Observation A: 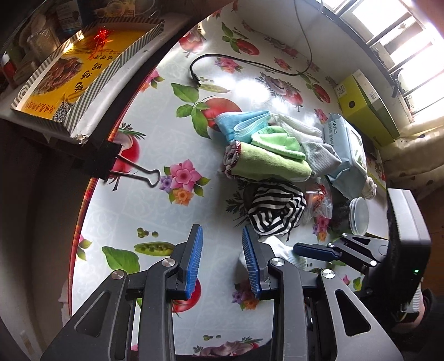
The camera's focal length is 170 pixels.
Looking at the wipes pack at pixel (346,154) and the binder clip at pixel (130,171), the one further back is the wipes pack.
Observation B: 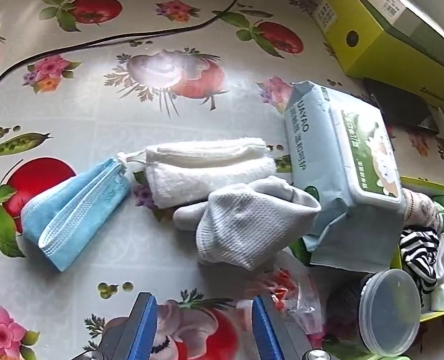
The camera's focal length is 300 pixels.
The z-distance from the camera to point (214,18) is 13.9 inches.
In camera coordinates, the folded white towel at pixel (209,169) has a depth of 9.1 inches.
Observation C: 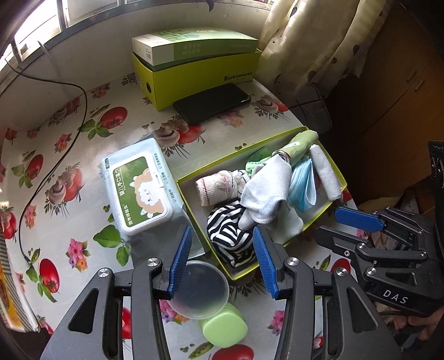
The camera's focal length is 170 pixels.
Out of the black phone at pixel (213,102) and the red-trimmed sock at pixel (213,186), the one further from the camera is the black phone.
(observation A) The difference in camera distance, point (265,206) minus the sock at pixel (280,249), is 1.1 inches.
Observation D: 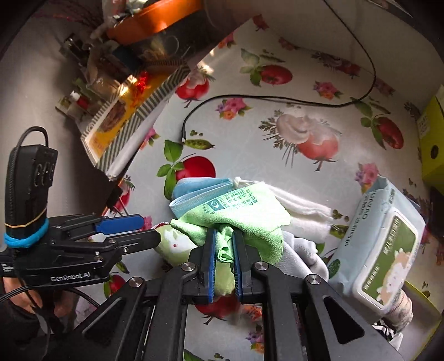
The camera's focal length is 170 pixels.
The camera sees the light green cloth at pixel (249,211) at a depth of 5.0 inches.
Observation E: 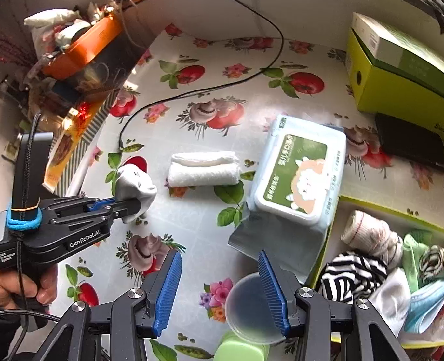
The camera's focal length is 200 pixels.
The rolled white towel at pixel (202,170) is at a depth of 10.4 inches.
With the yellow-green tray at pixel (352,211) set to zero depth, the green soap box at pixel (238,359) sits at -2.5 inches.
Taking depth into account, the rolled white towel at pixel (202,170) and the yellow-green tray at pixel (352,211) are 7.6 inches apart.
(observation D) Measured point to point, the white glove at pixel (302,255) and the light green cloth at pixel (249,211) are 2.8 inches apart.
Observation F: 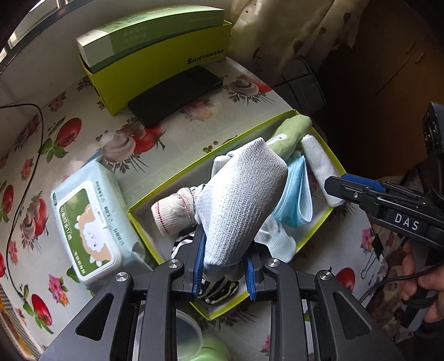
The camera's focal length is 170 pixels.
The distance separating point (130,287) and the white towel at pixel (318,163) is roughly 9.0 inches.
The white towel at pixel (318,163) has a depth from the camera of 7.8 inches.
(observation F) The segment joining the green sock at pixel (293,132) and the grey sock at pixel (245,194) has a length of 6.2 inches.
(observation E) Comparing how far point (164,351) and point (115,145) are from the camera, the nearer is point (164,351).
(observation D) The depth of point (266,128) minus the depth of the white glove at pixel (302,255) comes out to 4.1 inches.
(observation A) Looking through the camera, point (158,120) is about 8.4 inches away.
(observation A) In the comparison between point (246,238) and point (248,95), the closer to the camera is point (246,238).
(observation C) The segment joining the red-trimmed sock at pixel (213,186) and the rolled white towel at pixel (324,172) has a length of 7.5 inches.
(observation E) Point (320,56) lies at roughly 13.4 inches from the camera.
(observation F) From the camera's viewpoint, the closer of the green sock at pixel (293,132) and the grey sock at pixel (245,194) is the grey sock.
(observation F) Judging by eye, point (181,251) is 3.4 inches from the camera.
